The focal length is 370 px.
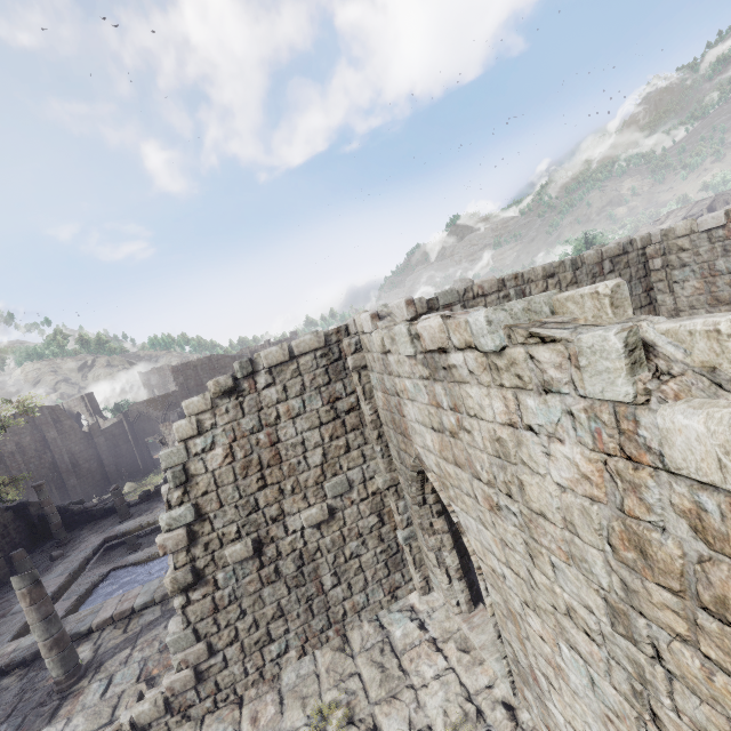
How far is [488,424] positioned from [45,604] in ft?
41.8

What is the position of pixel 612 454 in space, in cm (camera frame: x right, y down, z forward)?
(170, 61, 252)

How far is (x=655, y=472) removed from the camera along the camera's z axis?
226cm

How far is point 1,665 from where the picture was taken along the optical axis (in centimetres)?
1134

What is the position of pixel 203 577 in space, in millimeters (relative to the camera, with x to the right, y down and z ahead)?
(-3460, 4536, 7824)

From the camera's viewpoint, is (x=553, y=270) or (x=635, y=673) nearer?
(x=635, y=673)

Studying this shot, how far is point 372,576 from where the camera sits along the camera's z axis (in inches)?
350

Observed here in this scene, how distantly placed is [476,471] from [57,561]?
24.9m

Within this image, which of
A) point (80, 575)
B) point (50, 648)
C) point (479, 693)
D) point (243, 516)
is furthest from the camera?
point (80, 575)

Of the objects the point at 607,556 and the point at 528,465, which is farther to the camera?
the point at 528,465

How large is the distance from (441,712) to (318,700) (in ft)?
8.37

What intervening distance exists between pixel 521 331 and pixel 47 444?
54.4 m

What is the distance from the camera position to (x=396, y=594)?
9062 millimetres

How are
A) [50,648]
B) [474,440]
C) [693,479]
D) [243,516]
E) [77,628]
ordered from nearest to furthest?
[693,479], [474,440], [243,516], [50,648], [77,628]

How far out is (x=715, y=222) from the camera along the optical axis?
9258 mm

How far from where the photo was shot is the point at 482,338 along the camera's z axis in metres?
3.42

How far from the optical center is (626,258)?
1066 cm

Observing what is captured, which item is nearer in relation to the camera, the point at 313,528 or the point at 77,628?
the point at 313,528

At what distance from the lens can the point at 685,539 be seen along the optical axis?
2.18 m

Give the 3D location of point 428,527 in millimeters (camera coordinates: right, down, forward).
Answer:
(1321, 3368, 7617)

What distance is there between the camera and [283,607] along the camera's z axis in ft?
27.2

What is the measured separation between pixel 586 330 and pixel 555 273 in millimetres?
8655

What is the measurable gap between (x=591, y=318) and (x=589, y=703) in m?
4.20
